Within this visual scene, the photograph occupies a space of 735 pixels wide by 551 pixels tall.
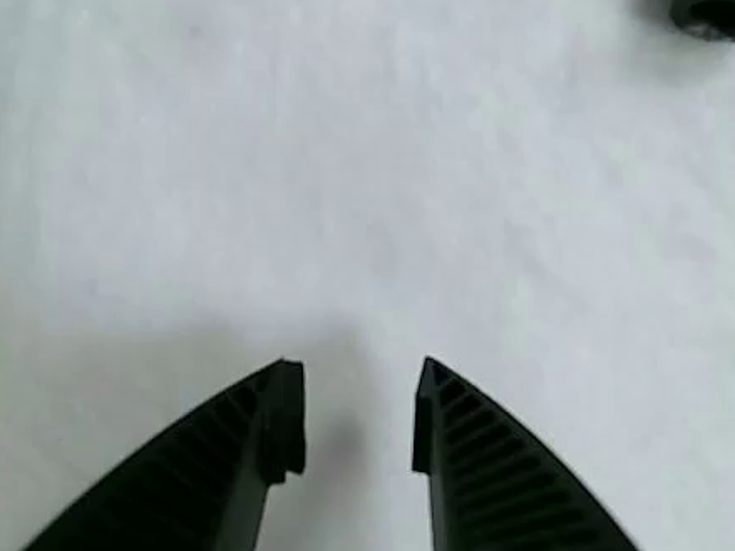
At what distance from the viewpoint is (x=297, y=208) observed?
145 millimetres

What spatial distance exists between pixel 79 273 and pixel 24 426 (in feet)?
0.099

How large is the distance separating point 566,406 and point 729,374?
0.029 meters

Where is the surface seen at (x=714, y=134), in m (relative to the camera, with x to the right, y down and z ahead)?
(0.065, -0.026, 0.145)

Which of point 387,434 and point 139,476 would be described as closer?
point 139,476

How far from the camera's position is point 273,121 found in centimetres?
14.8

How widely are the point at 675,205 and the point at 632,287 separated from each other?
1.8 cm

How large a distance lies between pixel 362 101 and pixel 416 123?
0.037 feet

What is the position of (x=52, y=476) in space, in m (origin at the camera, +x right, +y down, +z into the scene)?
(-0.059, 0.037, 0.139)

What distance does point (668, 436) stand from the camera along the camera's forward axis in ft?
0.451

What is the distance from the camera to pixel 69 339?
143 millimetres

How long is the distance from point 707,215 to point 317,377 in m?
0.078

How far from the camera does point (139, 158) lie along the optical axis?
147 mm

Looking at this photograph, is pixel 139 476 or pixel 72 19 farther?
pixel 72 19

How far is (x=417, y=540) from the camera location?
13.6 cm

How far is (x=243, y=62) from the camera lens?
15.0 centimetres

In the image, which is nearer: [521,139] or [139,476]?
[139,476]

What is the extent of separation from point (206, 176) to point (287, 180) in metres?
0.016

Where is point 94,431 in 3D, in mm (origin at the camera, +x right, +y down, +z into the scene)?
(-51, 29, 140)

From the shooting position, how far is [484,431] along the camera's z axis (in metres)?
0.111

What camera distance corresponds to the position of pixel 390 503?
0.450 ft
